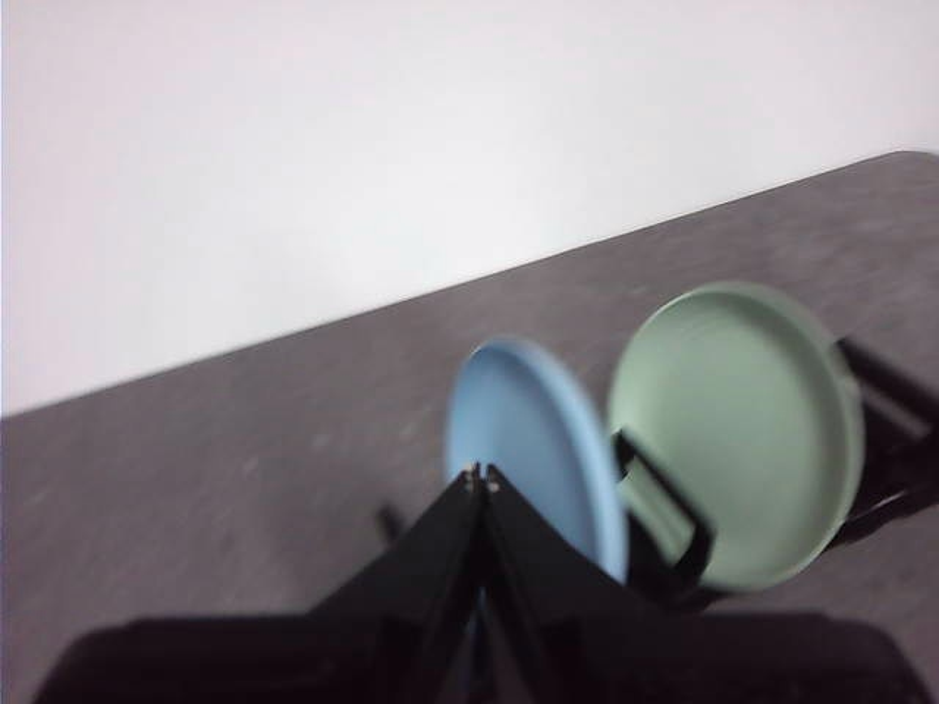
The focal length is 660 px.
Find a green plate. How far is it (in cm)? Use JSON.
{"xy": [735, 389], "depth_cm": 47.6}
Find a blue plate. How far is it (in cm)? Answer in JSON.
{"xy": [523, 418], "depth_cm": 42.6}
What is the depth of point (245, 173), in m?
0.67
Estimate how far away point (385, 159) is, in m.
0.71
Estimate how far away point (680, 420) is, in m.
0.50
